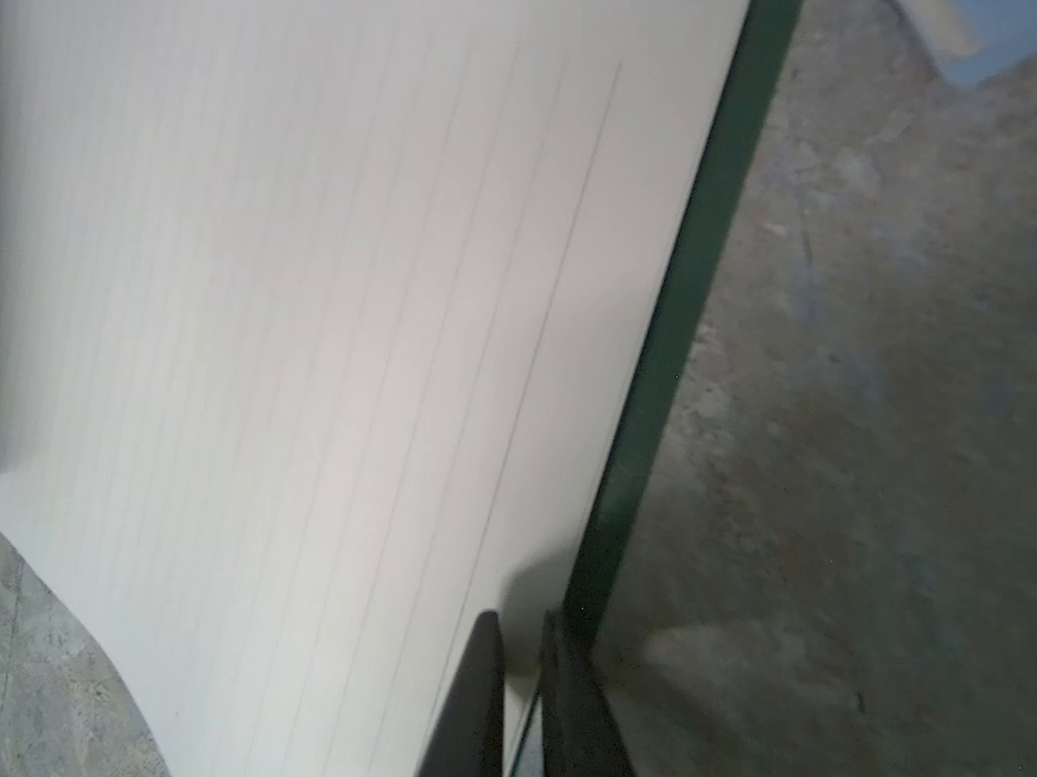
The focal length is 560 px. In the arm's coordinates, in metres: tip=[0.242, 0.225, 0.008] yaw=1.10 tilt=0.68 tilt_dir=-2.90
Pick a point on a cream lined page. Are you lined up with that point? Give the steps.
Cream lined page: pixel (336, 179)
Going straight down, the gripper lands at: (527, 634)
Error right in the picture ~ -0.043 m
Error up in the picture ~ 0.080 m
Picture right, in the arm's axes = (cos(yaw), sin(yaw)) = (cos(1.10), sin(1.10)) = (0.454, 0.891)
Picture up, in the arm's axes = (-sin(yaw), cos(yaw)) = (-0.891, 0.454)
Move = error right * picture right + error up * picture up = -0.043 * (0.454, 0.891) + 0.080 * (-0.891, 0.454) = (-0.091, -0.002) m
New position = tip + move = (0.242, 0.225) + (-0.091, -0.002) = (0.151, 0.223) m
Distance to move = sqrt((-0.091)**2 + (-0.002)**2) = 0.091 m
Lined up (within 0.02 m)? 0.091 >= 0.02, so no
